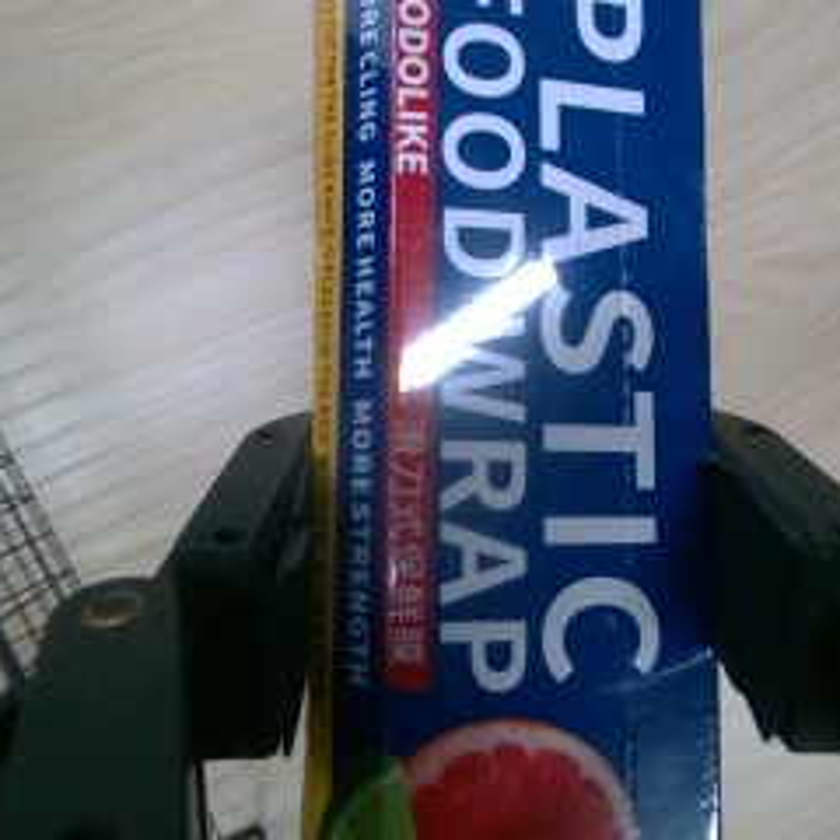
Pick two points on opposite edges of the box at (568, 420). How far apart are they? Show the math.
Real span ≈ 4.3 cm
Edges: (316, 420), (708, 420)
Span in pixels = 708 − 316 = 392 px
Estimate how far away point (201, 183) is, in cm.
28.2
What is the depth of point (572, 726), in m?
0.077
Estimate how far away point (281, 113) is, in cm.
28.6
